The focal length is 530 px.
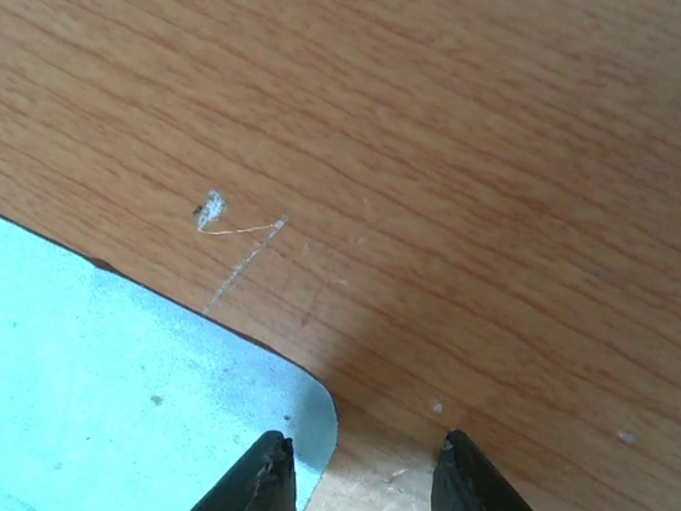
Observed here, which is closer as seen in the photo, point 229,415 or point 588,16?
point 588,16

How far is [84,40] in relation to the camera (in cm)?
9.9

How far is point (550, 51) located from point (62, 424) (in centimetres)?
12.1

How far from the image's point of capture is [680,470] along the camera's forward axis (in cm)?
8.6

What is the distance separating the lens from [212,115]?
96mm

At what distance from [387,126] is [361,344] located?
0.128ft

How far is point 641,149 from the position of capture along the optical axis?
81 mm

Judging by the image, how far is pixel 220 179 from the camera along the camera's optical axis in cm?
9.7

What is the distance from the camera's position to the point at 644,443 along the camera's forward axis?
0.087 meters

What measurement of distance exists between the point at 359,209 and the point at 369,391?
3.4 centimetres

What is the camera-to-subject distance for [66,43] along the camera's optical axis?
0.100 meters

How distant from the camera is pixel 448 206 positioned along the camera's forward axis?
0.089 meters

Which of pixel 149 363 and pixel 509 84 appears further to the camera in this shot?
pixel 149 363

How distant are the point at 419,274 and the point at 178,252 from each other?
46mm

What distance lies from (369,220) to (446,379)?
3.2cm

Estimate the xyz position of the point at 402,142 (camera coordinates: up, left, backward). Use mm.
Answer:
(19, -10, -89)

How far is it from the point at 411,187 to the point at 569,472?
0.058 m

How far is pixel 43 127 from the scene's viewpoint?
104 mm

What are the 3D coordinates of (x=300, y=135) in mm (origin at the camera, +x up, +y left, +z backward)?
(21, 7, -93)

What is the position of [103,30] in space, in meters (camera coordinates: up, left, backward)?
(0.041, 0.044, -0.098)
